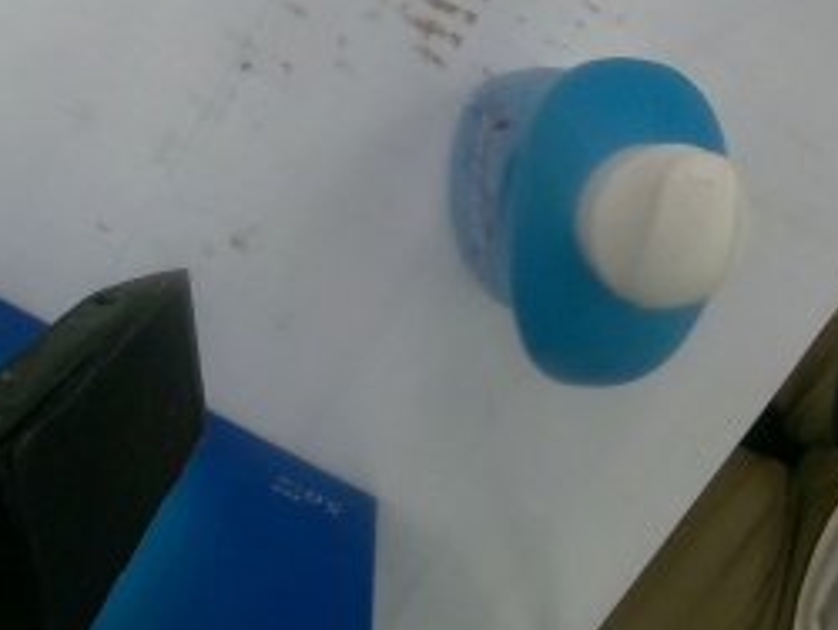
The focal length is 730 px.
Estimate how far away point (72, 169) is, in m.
0.32
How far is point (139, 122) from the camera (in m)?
0.32
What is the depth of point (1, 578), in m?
0.06
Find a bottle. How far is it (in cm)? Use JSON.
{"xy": [611, 229], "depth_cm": 14.9}
